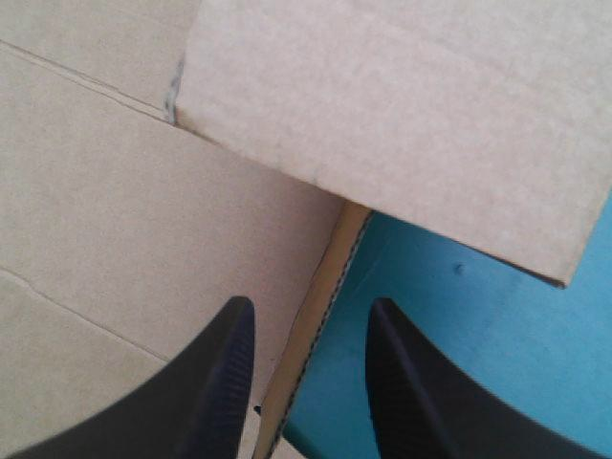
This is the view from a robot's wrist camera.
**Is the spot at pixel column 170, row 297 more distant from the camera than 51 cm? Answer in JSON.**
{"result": false}

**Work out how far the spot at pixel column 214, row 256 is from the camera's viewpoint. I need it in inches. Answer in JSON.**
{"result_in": 8.3}

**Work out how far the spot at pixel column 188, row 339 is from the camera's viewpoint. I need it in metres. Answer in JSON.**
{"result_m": 0.210}

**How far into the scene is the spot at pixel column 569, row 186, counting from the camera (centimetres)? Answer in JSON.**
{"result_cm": 10.6}

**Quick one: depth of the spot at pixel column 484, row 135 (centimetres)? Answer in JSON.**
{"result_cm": 10.3}

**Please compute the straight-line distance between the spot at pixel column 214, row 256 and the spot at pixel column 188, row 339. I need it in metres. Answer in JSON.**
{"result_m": 0.039}

